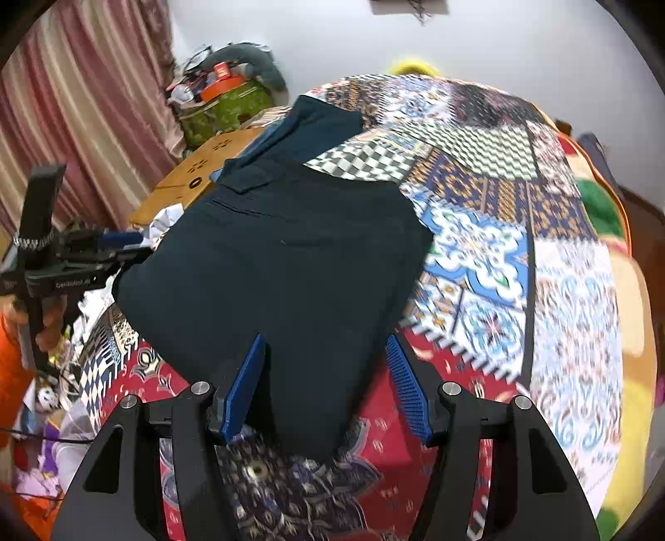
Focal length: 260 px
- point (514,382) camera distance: 129 millimetres
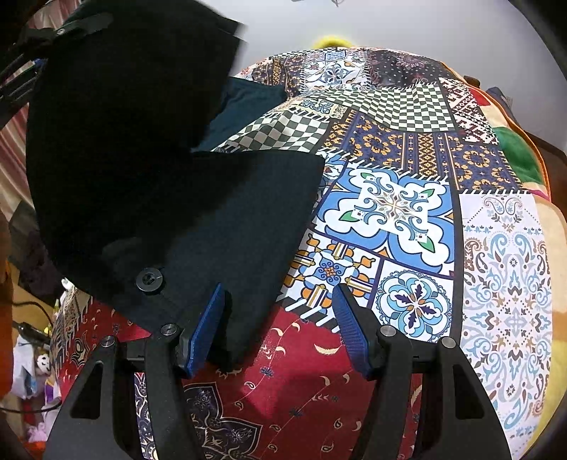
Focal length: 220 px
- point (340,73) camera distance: 464 millimetres
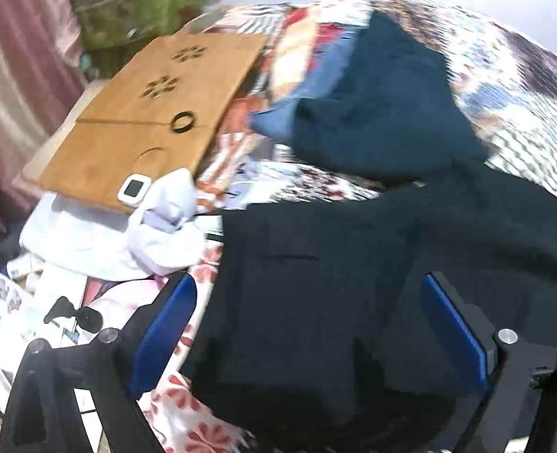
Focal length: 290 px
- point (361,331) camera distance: 194 millimetres
